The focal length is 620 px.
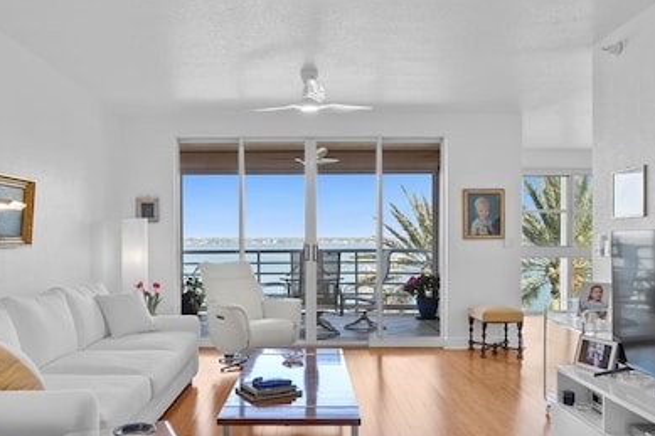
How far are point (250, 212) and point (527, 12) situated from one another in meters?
4.17

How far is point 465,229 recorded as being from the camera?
6.97m

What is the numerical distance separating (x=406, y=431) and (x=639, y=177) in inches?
83.5

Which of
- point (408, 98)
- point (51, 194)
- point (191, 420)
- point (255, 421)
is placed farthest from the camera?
point (408, 98)

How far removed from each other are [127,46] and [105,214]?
2406mm

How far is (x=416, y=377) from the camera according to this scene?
5499 mm

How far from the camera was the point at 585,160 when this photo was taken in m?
9.82

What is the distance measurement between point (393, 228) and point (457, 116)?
4.72ft

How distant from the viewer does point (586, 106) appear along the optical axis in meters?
6.55

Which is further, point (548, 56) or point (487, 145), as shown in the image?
point (487, 145)

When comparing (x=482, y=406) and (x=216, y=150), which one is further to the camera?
(x=216, y=150)

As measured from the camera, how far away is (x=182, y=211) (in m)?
7.17

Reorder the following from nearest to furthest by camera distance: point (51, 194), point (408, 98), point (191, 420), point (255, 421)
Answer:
point (255, 421)
point (191, 420)
point (51, 194)
point (408, 98)

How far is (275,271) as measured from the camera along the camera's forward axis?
7231 millimetres

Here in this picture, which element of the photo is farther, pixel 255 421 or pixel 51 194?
pixel 51 194

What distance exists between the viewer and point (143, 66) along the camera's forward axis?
4938 millimetres

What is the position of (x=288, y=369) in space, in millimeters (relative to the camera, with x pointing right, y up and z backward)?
(-257, -1004, -4091)

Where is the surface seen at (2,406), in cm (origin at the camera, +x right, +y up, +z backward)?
(-138, -80, -260)

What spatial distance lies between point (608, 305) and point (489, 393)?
1.39 meters

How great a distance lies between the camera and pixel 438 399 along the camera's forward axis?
474 cm

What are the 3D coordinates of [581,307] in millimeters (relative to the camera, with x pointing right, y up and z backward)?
(1628, -574, -4008)

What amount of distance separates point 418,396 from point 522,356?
2046mm

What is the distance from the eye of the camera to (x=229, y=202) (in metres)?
7.20
